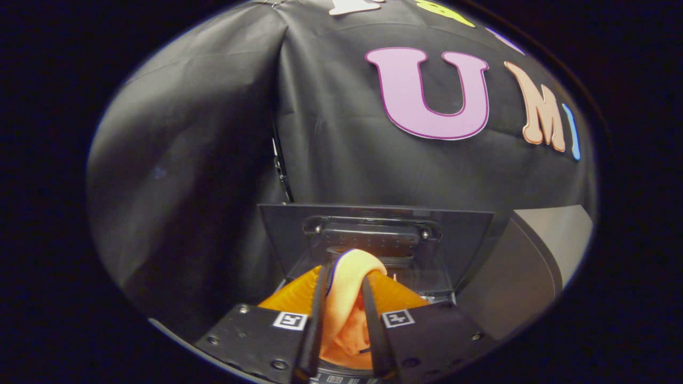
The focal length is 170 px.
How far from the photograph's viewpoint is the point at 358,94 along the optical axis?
1.165 feet

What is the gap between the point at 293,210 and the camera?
0.20 m

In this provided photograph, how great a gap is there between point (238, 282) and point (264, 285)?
0.08 metres

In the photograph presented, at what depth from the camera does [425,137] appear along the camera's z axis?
0.36 metres

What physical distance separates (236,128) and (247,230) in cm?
24.6

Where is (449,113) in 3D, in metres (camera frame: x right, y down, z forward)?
(0.242, -0.227, 0.306)

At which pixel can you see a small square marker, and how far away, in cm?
(291, 320), 5.9 cm

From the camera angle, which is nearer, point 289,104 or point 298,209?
point 298,209

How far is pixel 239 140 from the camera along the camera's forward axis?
277 millimetres

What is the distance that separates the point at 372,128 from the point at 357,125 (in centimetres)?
3.9

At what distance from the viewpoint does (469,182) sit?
358mm

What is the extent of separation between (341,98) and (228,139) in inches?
11.24

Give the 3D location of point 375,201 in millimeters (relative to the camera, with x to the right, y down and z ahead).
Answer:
(83, 9, 465)

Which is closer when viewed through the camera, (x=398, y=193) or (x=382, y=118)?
(x=382, y=118)

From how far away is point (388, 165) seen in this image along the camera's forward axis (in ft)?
1.37

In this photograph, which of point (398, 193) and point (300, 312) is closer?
point (300, 312)

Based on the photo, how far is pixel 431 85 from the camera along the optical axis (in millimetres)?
284

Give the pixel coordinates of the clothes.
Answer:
[352,266]

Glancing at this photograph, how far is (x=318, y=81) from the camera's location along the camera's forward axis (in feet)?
1.12
